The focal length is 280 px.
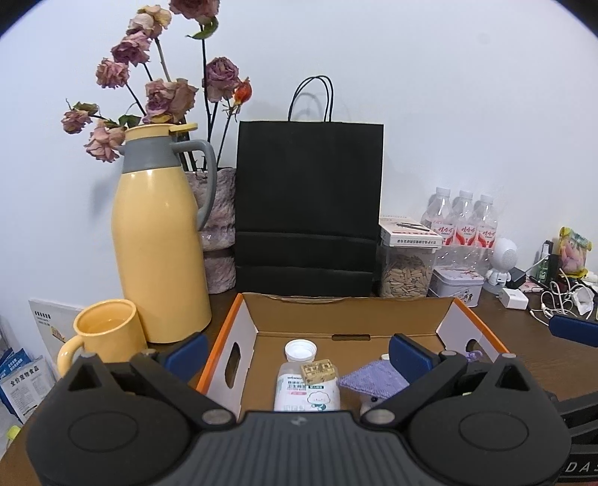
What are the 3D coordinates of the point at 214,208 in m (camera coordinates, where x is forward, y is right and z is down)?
(0.473, -0.152, -0.111)

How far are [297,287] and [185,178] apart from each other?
0.926 feet

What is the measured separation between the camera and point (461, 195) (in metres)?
0.531

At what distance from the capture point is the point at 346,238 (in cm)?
48.8

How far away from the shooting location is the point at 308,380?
0.849 ft

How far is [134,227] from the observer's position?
0.318 m

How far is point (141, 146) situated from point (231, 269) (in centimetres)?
30.3

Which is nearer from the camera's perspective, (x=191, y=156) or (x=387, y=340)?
(x=387, y=340)

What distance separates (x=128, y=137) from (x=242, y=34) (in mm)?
384

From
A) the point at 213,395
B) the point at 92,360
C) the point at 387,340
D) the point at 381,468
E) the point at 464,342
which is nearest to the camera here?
the point at 381,468

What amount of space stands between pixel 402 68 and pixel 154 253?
0.607 meters

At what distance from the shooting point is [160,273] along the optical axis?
348 millimetres

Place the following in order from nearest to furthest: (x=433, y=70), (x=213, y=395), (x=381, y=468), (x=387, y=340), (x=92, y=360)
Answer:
(x=381, y=468) < (x=92, y=360) < (x=213, y=395) < (x=387, y=340) < (x=433, y=70)

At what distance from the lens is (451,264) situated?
0.559 metres

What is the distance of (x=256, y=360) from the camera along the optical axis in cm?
36.2

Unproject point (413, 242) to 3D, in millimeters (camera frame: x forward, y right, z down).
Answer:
(431, 188, -46)

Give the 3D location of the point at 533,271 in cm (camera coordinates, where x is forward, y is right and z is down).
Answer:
(59.7, 68.4, 0.6)

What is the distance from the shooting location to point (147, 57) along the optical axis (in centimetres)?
29.1

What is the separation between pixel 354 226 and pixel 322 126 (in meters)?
0.185

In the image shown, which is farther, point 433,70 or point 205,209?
point 433,70

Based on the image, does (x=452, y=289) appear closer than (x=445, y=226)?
Yes

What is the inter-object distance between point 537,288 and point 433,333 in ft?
1.498

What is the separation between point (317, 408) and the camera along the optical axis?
0.236 meters
